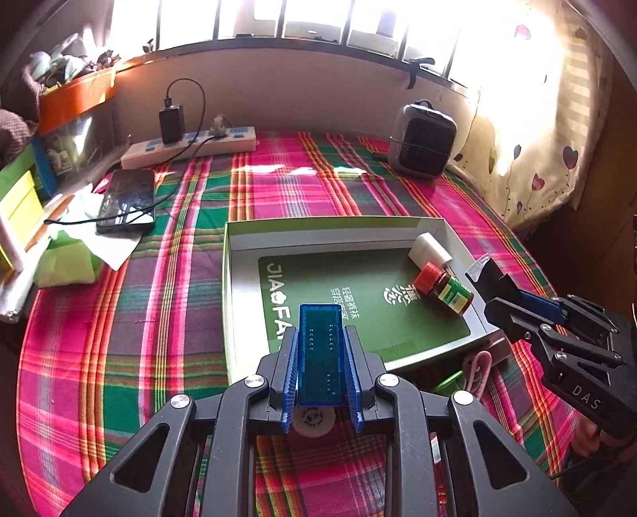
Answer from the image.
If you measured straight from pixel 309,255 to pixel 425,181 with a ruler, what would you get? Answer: 31.5 cm
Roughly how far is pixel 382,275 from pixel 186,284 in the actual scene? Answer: 18.4 cm
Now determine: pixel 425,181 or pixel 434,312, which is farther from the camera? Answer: pixel 425,181
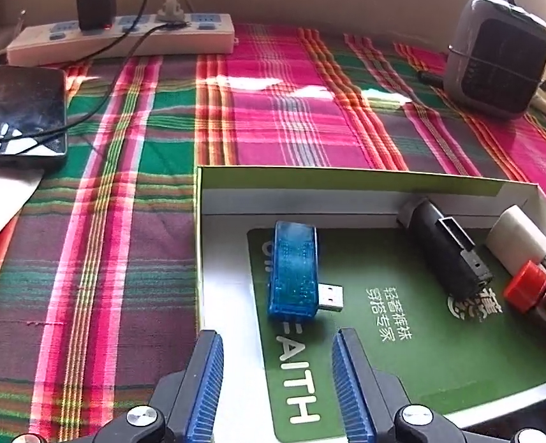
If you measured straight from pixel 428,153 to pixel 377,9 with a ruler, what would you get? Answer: 31.5 cm
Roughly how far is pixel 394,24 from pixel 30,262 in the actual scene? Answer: 55.4 cm
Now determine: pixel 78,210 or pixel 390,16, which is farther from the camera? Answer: pixel 390,16
